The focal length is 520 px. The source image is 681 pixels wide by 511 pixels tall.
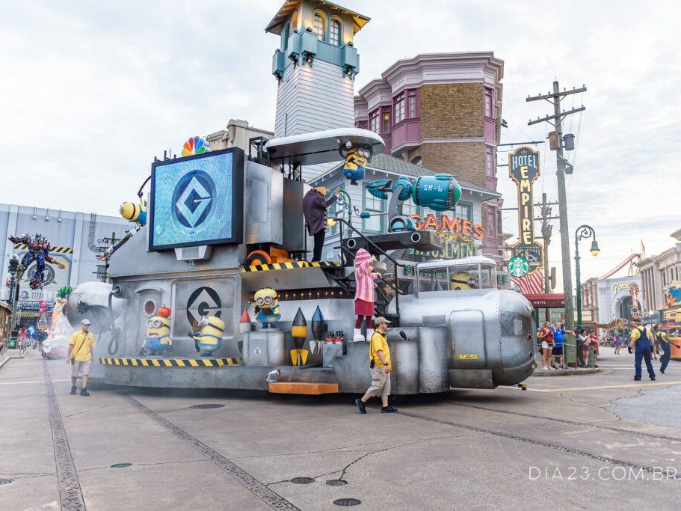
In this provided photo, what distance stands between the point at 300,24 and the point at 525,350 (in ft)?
86.8

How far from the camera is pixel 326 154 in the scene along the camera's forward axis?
1248 cm

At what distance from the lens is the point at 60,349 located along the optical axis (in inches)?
1016

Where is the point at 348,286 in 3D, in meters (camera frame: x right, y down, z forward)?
(0.17, 0.63, 10.77)

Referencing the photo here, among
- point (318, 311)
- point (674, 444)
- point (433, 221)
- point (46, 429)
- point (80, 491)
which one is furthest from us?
point (433, 221)

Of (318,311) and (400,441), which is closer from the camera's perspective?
(400,441)

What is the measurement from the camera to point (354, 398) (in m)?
10.4

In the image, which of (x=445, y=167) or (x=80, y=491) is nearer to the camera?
(x=80, y=491)

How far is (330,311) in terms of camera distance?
35.0 feet

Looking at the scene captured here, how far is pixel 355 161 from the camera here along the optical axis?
1148 cm

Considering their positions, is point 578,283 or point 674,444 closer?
point 674,444

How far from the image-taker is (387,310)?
1036cm

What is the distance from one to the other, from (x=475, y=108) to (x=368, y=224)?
13578 millimetres

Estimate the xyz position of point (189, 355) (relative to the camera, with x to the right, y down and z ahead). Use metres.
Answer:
(-3.40, 2.24, 11.88)

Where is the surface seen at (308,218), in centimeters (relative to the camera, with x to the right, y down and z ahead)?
(-68, -79, 1109)

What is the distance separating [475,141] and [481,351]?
93.1ft

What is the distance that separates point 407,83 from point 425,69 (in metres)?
1.53

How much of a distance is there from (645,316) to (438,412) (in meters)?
60.9

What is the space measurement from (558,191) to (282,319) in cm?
1415

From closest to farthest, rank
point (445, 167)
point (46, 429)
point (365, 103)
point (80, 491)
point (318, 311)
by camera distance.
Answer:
point (80, 491) → point (46, 429) → point (318, 311) → point (445, 167) → point (365, 103)

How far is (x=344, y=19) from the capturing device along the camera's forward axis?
32037 mm

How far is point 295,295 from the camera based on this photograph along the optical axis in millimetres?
11301

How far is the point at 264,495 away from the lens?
4405 millimetres
